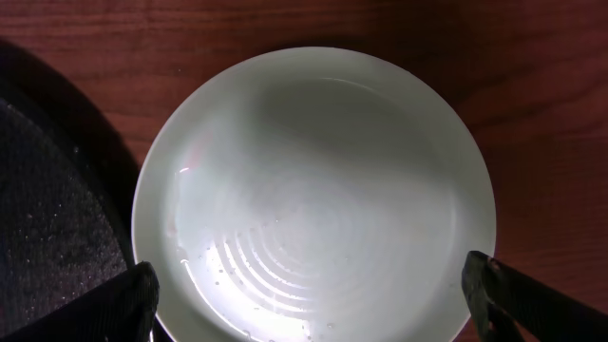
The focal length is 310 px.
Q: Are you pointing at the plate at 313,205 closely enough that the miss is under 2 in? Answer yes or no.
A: Yes
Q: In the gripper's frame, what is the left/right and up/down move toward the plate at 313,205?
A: 0.3 in to the right, then 1.0 in down
